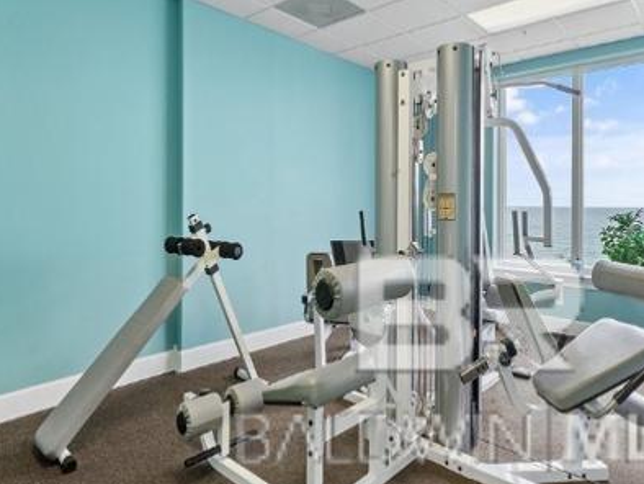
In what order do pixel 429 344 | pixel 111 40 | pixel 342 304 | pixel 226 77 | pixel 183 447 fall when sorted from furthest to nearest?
pixel 226 77
pixel 111 40
pixel 183 447
pixel 429 344
pixel 342 304

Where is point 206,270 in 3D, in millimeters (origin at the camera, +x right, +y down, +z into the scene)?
(-623, 146, 2506)

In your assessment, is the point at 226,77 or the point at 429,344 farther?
the point at 226,77

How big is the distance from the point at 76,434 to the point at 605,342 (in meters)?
2.37

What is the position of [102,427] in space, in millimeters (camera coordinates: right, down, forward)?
(-1146, 966, 2513)

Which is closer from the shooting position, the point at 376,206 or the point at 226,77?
the point at 376,206

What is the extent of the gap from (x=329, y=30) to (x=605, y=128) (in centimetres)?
262

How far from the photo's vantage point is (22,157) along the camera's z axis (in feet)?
8.47

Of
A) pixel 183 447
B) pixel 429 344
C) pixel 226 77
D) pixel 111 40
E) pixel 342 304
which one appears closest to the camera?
pixel 342 304

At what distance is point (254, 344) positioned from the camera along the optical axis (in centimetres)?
376

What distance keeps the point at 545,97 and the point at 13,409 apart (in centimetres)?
481

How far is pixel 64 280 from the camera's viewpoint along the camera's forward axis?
9.16ft

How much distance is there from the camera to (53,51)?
2.64 metres

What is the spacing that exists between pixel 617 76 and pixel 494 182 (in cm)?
148

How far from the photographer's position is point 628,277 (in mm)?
1486

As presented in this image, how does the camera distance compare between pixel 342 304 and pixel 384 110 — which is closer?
pixel 342 304

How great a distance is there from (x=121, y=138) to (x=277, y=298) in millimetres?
1772

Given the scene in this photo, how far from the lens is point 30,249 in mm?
2654

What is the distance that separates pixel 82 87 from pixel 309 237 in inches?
84.6

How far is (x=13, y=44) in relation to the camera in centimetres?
251

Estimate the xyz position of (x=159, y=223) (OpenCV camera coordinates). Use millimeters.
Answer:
(-1135, -149, 3213)

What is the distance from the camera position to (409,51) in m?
4.04

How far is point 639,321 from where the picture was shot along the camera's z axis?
3545 mm
